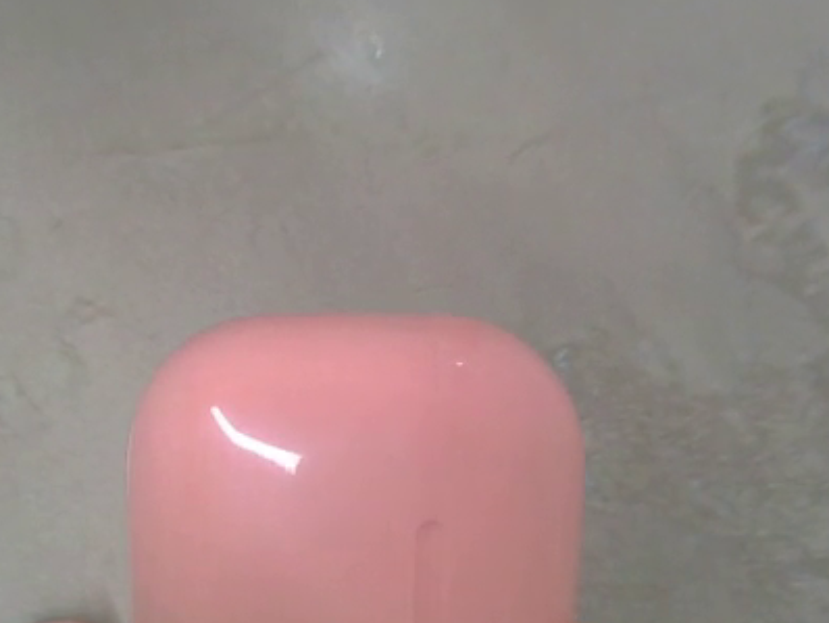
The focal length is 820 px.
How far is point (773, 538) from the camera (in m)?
0.25
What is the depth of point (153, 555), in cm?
7.6
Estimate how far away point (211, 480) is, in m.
0.07
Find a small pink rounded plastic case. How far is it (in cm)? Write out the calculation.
Pixel: (359, 486)
Edges: (134, 600), (573, 600)
Span in pixels = 573 - 134 = 439 px
True span: about 4.2 cm
Depth = focal length * true span / span in pixels = 820 * 4.2 / 439 = 7.8 cm
